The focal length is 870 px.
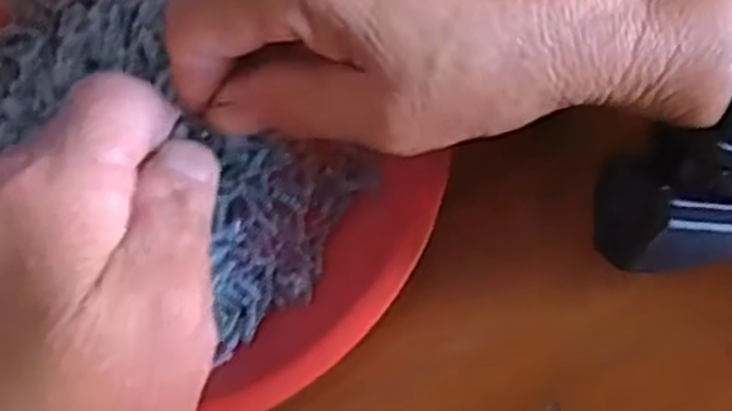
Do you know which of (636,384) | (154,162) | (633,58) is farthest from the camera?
(636,384)

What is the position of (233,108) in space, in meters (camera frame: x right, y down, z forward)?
(-0.036, -0.028, 0.255)

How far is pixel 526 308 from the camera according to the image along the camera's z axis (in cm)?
29.5

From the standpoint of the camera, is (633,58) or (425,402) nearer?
(633,58)

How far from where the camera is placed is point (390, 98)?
215 millimetres

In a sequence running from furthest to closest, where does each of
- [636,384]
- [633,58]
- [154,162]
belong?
[636,384]
[154,162]
[633,58]

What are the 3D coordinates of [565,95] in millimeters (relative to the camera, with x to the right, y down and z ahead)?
(51, -28, 215)

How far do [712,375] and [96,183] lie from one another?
0.199 m

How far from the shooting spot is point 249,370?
0.281m

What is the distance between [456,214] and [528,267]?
0.103ft

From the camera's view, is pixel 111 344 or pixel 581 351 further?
pixel 581 351

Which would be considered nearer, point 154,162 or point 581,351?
point 154,162

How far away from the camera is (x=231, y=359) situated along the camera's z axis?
289 millimetres

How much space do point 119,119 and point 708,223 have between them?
157mm

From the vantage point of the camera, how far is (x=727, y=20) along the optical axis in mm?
204

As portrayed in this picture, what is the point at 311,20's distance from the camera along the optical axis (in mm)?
209

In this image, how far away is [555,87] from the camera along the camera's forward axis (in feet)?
0.697

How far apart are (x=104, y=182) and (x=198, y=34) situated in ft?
0.140

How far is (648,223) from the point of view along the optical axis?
222 millimetres

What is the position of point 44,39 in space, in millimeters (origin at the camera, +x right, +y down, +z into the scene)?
(-112, -60, 332)

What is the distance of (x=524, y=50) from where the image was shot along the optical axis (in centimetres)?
20.6

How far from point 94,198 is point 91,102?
2.9 cm

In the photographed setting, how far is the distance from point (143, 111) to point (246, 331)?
8.6 cm
